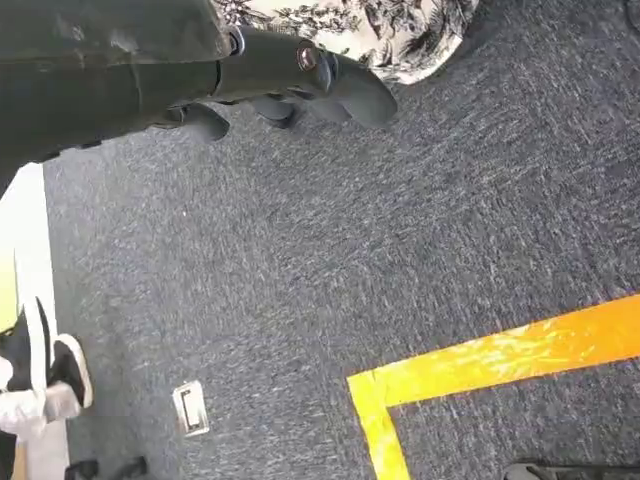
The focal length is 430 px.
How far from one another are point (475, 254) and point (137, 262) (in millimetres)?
798

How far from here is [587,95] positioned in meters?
0.507

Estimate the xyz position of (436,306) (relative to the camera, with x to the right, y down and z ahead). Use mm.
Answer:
(154, 89, 588)

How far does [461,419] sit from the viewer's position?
21.97 inches

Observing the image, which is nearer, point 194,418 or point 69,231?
point 194,418

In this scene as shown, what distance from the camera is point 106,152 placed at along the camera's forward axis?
45.80 inches

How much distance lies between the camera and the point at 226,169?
85.8 cm

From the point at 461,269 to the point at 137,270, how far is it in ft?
2.556

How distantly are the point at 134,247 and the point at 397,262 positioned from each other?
709 millimetres

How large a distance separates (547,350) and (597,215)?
0.161 metres

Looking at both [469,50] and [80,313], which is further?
[80,313]

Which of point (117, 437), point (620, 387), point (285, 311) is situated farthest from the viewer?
point (117, 437)

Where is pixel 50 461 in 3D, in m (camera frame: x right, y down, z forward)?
(-0.900, 0.741, 1.345)

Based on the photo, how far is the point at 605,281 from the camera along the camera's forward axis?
0.483m

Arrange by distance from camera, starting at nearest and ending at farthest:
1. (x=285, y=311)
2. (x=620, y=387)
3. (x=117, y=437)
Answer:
(x=620, y=387) → (x=285, y=311) → (x=117, y=437)

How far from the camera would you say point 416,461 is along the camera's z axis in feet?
1.933

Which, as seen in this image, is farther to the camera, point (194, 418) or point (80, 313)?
point (80, 313)

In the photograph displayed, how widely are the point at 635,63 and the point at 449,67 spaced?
0.205 m

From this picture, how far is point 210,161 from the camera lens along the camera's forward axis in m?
0.888

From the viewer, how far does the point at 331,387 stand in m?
0.680

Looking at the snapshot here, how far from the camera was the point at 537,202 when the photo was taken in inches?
20.77

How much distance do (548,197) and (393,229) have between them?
7.85 inches

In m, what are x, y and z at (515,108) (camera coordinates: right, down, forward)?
(0.241, -0.163, 0.550)
